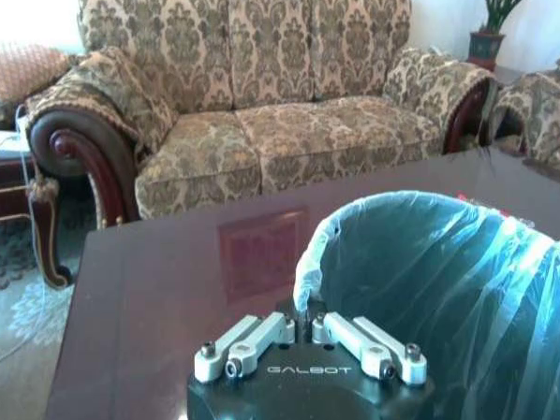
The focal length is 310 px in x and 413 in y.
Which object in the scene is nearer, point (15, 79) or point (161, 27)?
point (15, 79)

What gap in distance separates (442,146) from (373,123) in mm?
414

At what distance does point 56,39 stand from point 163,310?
1707mm

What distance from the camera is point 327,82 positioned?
194.0 cm

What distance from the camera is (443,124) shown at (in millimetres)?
1672

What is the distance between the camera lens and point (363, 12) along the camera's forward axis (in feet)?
6.330

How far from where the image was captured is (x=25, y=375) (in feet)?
3.717

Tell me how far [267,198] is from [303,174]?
46.5cm

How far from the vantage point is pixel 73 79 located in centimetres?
123.2

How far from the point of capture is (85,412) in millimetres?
486

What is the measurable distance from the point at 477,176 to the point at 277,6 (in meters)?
1.278

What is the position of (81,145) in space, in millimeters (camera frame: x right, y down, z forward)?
(-736, -181, 1134)

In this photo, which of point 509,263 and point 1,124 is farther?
point 1,124

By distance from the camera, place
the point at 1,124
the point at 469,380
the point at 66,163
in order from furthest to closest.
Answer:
the point at 1,124 > the point at 66,163 > the point at 469,380

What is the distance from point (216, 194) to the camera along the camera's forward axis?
1326 millimetres

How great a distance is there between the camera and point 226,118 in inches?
65.66

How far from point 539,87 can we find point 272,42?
1436mm

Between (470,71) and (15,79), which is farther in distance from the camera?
(470,71)

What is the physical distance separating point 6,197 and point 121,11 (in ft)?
2.708

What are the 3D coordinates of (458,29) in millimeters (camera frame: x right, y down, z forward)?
(1553, -1180, 2598)

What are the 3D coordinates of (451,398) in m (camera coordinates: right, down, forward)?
(0.169, 0.139, 0.295)

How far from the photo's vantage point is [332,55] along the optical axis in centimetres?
191.6

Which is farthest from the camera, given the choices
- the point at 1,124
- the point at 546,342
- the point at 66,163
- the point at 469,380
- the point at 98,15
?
the point at 98,15
